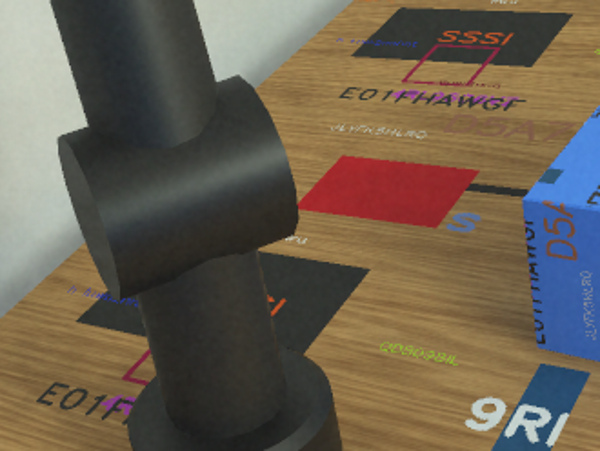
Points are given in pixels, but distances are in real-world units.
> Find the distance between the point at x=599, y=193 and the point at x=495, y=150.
About 190 millimeters.
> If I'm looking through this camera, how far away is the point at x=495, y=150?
About 678 millimeters.
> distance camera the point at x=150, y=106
About 401 millimeters.
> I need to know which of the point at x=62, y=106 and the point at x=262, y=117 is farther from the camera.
The point at x=62, y=106.
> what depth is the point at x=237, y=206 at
About 411 millimeters.
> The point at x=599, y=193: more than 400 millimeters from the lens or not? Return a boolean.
True
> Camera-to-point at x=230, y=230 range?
About 415 millimeters.
